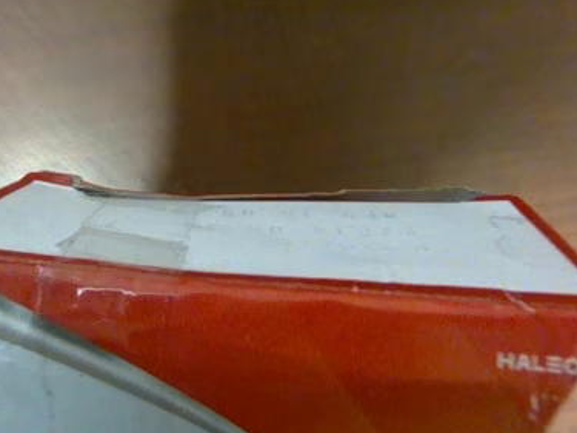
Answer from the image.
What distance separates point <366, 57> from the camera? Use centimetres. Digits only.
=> 10.7
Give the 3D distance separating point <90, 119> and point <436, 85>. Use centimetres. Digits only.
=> 7.5
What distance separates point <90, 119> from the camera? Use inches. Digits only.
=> 4.1
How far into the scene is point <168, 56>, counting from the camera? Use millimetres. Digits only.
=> 102
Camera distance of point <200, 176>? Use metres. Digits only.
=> 0.113
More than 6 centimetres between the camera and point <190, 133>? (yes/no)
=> yes
